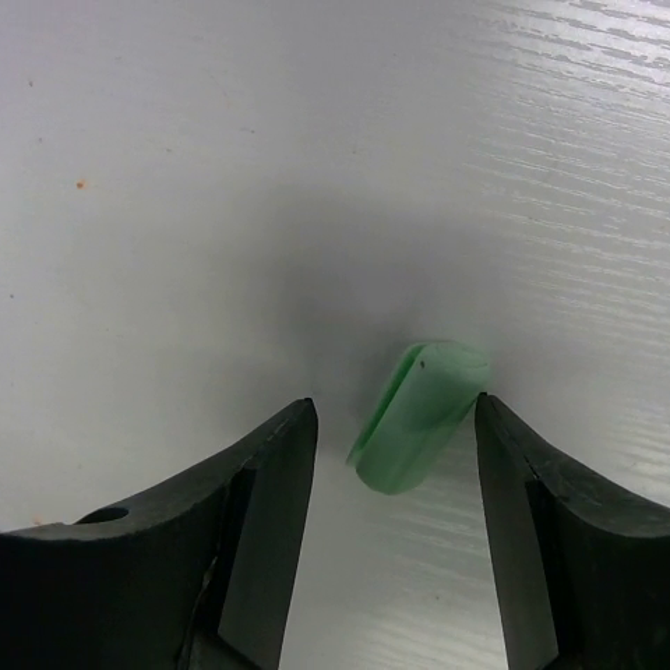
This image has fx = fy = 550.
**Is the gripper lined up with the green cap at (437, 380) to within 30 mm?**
Yes

